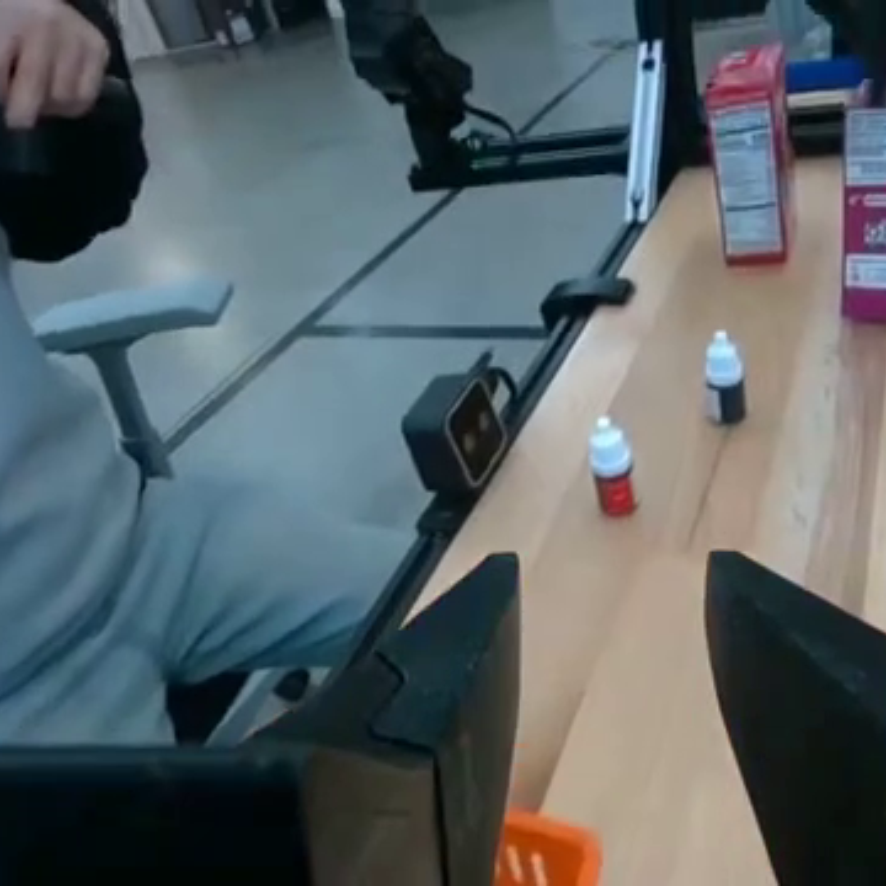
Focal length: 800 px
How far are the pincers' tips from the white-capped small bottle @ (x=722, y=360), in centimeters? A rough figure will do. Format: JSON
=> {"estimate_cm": 30}
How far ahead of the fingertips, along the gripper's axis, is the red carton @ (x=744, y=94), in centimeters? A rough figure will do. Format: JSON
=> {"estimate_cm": 42}
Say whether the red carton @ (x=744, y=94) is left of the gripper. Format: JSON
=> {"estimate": false}
